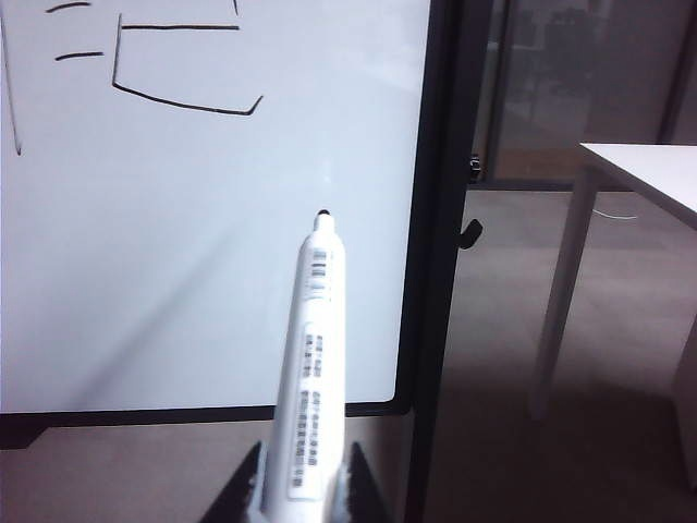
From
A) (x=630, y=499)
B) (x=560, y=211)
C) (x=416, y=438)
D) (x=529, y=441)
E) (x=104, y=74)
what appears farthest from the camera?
(x=560, y=211)

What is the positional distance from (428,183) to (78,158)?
0.245 m

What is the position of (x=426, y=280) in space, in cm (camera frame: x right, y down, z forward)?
(5.7, 1.6, 39.5)

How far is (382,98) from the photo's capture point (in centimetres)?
34.1

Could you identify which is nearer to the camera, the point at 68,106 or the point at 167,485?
the point at 68,106

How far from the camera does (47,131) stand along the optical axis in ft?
1.095

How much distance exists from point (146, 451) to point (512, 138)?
256.3 cm

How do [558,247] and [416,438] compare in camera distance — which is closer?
[416,438]

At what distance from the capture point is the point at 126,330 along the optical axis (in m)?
0.396

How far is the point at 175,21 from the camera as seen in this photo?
1.027 ft

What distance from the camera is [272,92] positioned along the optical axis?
13.17 inches

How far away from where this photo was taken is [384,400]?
444 millimetres

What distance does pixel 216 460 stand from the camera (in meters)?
1.184

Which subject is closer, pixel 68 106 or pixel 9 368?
pixel 68 106

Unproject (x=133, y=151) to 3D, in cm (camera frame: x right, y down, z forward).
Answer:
(-15.3, -7.4, 34.3)

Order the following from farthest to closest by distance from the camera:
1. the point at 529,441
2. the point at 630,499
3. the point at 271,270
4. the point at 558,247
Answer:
the point at 558,247
the point at 529,441
the point at 630,499
the point at 271,270

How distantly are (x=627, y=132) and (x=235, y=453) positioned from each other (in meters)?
2.858

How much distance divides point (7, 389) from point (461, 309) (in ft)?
5.115

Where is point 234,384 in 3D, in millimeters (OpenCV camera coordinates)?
(-102, 105, 422)

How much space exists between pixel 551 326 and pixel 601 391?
14.08 inches

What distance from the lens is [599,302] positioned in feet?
6.128

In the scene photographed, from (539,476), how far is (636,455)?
0.260 m

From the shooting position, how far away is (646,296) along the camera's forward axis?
1.905 m
